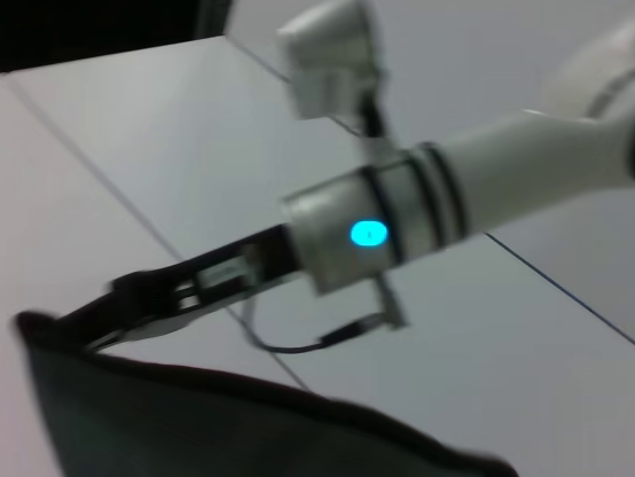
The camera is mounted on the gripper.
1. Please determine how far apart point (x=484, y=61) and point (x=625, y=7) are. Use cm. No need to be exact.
approx 16 centimetres
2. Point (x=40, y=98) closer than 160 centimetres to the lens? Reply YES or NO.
YES
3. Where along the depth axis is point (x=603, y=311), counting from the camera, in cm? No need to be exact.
84 centimetres from the camera.
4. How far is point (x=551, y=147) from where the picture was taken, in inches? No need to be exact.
I'd say 14 inches.
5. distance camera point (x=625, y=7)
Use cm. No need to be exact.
The camera is 75 centimetres from point (x=625, y=7).
